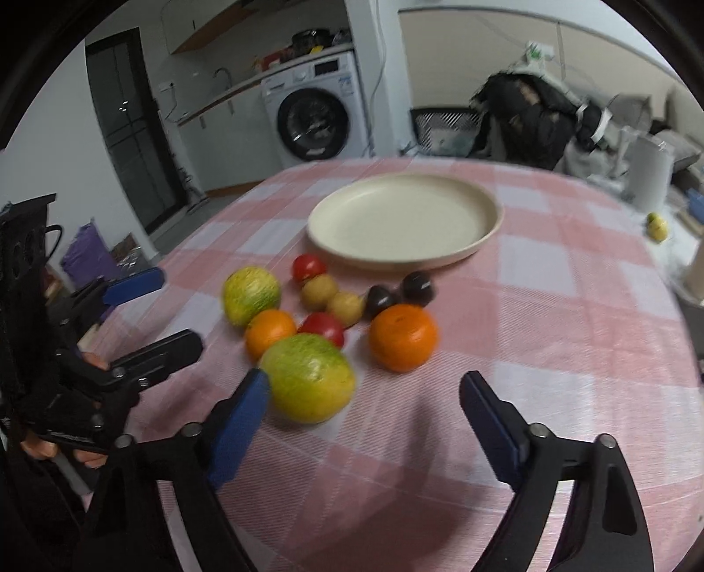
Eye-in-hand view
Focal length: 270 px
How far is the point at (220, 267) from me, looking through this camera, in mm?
about 285 millimetres
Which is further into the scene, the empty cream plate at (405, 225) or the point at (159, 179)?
the point at (159, 179)
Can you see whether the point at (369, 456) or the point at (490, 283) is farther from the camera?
the point at (490, 283)
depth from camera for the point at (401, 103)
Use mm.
about 1256 millimetres
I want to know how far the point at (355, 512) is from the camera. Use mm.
about 103 millimetres
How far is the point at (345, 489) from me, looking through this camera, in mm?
about 112 millimetres
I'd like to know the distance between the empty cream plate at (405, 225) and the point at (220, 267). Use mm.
about 217 millimetres
